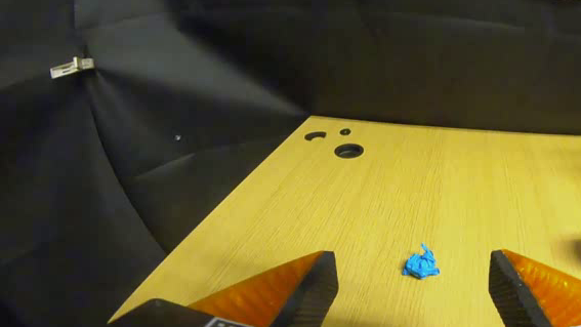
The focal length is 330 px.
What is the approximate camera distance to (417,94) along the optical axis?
1.808 ft

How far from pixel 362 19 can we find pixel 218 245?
1.472ft

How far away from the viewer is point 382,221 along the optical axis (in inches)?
16.36

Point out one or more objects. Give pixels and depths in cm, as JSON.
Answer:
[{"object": "paper", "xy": [420, 263], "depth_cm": 32.0}]

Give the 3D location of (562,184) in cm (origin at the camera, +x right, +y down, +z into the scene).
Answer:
(40.9, 5.5, 38.1)

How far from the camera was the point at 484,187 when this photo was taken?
16.85 inches

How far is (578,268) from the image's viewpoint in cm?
25.5

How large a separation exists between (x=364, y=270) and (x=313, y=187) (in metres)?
0.19

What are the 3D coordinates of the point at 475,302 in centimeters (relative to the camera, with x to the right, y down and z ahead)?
(17.1, 17.4, 27.4)

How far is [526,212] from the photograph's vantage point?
360 millimetres

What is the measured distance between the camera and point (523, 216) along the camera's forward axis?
357mm

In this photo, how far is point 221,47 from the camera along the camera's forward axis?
61.9 centimetres

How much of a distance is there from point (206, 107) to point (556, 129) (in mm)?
715

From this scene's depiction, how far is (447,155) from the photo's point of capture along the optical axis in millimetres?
519

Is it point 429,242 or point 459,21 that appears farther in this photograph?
point 459,21

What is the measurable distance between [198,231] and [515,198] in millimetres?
455

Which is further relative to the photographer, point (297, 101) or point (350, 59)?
point (297, 101)

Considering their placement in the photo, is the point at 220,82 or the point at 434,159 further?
the point at 220,82
